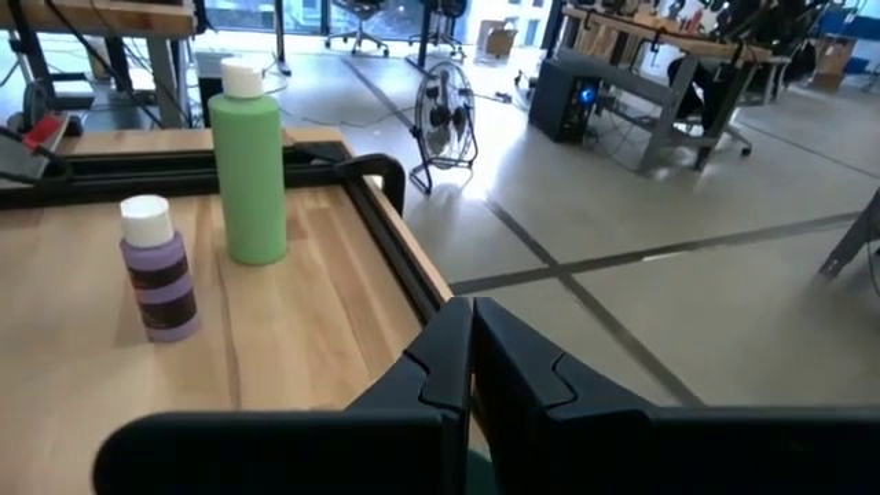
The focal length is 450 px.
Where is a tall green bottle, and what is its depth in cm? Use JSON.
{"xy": [245, 116], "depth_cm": 31.6}
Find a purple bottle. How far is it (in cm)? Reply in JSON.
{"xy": [151, 245], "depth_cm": 26.6}
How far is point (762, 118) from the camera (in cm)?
459.3
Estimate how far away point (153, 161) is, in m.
0.477
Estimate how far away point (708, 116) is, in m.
3.103
